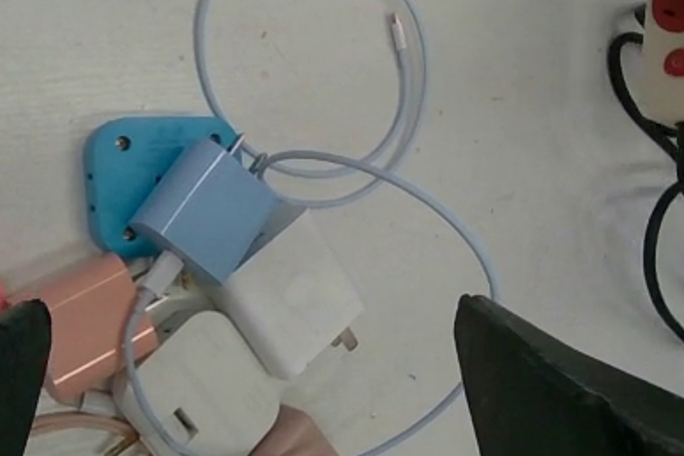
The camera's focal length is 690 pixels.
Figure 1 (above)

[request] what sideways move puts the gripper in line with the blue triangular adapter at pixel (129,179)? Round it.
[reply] 0.05 meters to the left
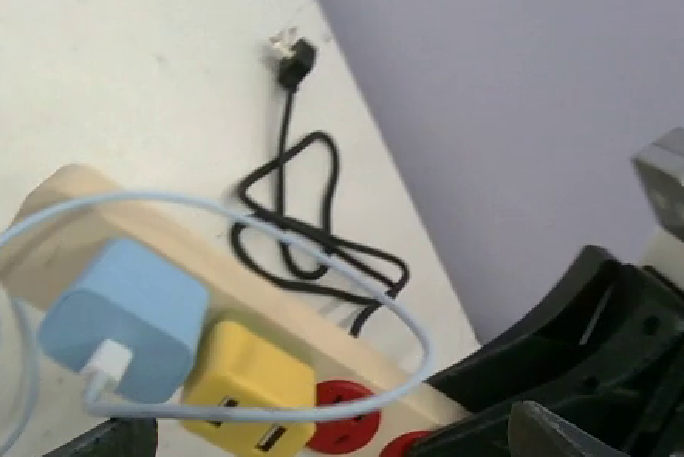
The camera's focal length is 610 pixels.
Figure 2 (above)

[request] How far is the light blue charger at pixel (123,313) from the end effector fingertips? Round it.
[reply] about 0.06 meters
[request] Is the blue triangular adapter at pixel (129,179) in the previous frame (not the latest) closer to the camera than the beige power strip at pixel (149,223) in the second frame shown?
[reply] nope
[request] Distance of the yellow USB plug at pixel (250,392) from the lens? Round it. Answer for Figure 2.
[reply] about 0.18 meters
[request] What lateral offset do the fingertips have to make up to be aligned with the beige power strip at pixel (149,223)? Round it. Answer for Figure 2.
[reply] 0.06 meters to the left
